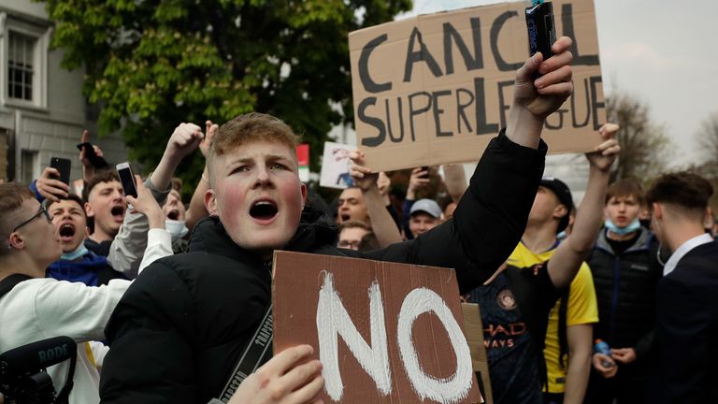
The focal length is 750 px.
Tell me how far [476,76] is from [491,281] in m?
1.04

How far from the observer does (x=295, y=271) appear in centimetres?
154

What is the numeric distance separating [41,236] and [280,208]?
56.6 inches

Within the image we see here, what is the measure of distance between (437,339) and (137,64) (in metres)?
16.0

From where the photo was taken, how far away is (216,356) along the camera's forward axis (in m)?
1.64

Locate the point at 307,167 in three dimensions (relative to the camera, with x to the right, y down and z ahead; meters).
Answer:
(-0.63, -0.41, 9.00)

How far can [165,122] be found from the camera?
1722 centimetres

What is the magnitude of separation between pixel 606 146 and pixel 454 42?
93 cm

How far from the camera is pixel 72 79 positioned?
798 inches

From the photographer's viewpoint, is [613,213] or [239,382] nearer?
[239,382]

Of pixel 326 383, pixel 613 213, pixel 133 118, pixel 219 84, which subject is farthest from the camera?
pixel 133 118

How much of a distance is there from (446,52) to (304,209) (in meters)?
1.89

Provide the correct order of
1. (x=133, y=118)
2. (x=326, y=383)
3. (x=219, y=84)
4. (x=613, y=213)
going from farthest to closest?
(x=133, y=118)
(x=219, y=84)
(x=613, y=213)
(x=326, y=383)

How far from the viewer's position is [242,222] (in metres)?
1.87

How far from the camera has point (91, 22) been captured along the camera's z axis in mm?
16438

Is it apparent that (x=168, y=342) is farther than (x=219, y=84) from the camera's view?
No

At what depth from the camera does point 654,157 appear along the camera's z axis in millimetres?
44344

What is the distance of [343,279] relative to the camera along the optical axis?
166cm

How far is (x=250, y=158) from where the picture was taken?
192 cm

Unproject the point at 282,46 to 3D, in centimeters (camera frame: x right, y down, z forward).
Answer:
(-178, -363, 1738)

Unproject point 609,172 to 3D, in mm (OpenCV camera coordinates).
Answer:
(1144, -135, 3410)

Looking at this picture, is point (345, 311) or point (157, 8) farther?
point (157, 8)

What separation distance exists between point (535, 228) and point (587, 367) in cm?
78
